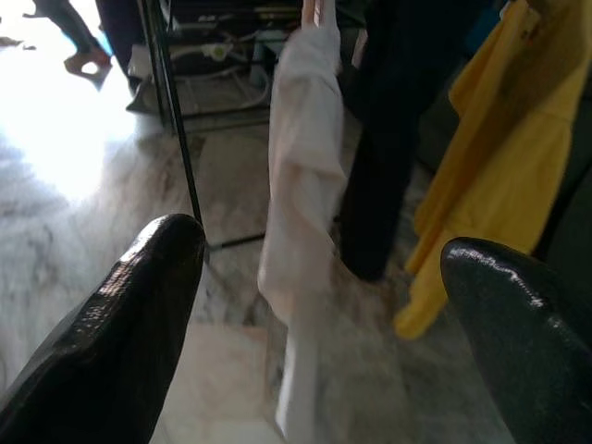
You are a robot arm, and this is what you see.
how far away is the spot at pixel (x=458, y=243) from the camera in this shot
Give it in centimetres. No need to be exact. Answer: Looks like 9 centimetres.
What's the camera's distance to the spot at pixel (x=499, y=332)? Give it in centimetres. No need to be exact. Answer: 8 centimetres or so.
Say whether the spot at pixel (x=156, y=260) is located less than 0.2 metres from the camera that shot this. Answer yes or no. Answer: yes
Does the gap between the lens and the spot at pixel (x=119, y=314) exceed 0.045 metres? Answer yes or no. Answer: yes
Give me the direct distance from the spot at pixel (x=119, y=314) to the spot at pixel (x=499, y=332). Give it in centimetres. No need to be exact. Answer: It comes to 7 centimetres.
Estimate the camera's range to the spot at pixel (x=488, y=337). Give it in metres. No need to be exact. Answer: Somewhere near 0.08 metres.
